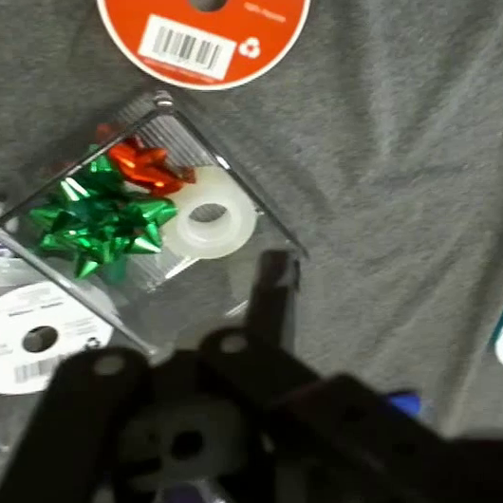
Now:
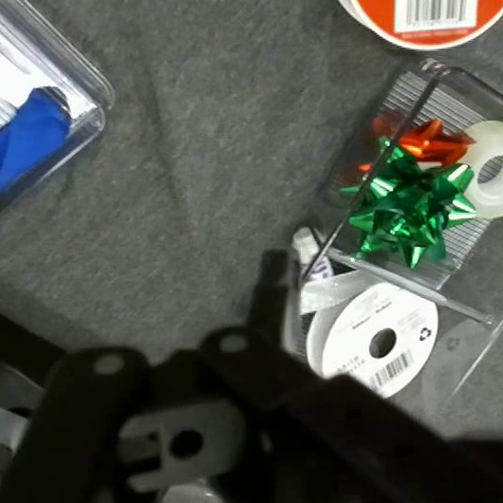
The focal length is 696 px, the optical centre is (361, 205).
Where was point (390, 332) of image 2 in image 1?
[52, 331]
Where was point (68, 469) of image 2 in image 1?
on the gripper
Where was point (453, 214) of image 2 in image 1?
[140, 242]
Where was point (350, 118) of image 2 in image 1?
[80, 113]
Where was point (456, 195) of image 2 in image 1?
[147, 226]
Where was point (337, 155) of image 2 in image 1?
[56, 143]
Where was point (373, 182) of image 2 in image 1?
[65, 183]
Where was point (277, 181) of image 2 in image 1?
out of view
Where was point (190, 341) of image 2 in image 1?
out of view
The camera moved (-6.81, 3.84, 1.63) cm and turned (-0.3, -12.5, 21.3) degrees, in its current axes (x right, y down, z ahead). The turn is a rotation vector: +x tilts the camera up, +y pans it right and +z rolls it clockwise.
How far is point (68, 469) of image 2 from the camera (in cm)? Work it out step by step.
Match in image 1: it moves with the camera, so can't triangulate
Depth: about 8.6 cm
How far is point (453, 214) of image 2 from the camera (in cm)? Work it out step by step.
Match in image 1: (140, 242)
Lens distortion: small
Corrected for the turn = (140, 242) rotated by (0.3, 12.5, -21.3) degrees = (322, 284)
Shift in x = 322 - 453 = -131 px
Pixels from centre = 322 - 361 = -39 px
Depth = (focal length * move right - pixels from centre * move ahead) / shift = (696 * (-6.81) - (-39) * 1.63) / (-131) = (-4739.76 - (-63.57)) / (-131) = -4676.19 / (-131) = 35.7 cm
